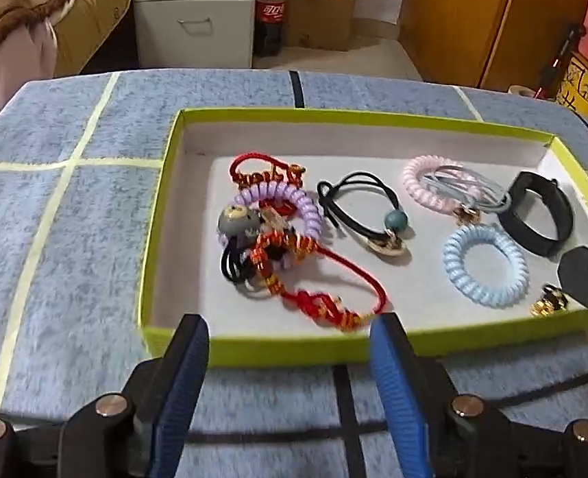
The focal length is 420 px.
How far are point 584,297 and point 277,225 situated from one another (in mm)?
142

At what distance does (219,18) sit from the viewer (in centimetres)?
116.0

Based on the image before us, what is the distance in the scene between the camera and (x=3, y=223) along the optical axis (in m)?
0.207

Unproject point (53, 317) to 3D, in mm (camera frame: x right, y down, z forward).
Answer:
(-114, 39, 176)

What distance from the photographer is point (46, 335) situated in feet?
0.554

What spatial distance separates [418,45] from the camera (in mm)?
1422

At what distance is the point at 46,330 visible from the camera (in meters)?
0.170

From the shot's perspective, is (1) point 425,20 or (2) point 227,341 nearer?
(2) point 227,341

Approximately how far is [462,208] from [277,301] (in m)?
0.129

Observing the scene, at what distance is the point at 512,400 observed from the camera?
0.559 feet

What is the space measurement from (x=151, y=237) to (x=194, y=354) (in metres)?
0.086

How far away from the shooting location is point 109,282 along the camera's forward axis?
19.4 cm

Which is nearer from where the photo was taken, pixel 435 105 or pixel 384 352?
pixel 384 352

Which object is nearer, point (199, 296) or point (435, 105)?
point (199, 296)

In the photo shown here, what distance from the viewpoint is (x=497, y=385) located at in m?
0.176

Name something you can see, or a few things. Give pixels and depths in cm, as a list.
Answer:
- tray (157, 237): 18.4 cm

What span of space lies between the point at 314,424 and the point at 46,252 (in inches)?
6.31

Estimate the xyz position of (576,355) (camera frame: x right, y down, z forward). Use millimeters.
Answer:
(155, 66, 187)
